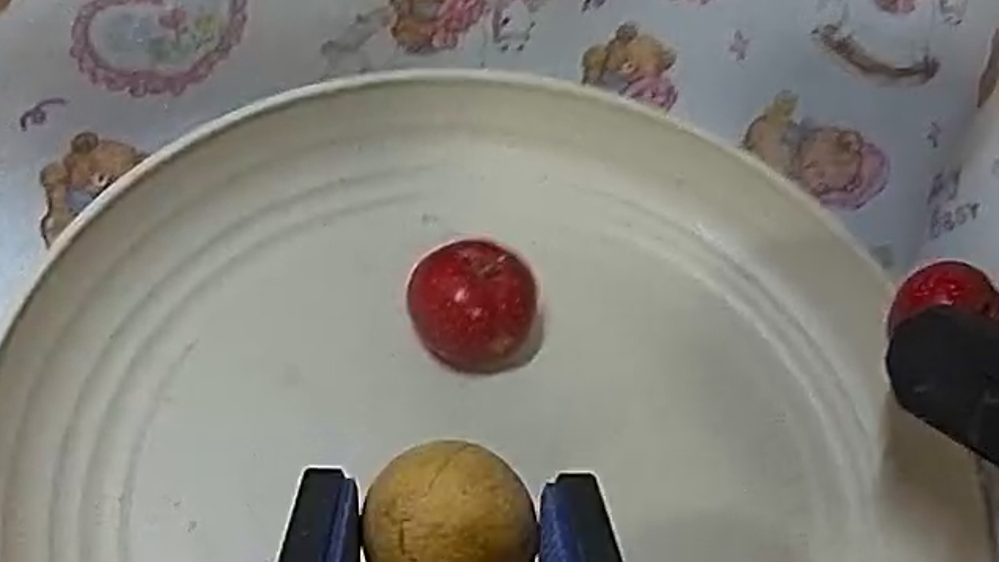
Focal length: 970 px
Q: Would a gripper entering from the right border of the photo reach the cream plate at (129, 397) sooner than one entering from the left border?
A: no
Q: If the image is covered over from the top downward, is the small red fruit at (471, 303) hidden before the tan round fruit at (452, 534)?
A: yes
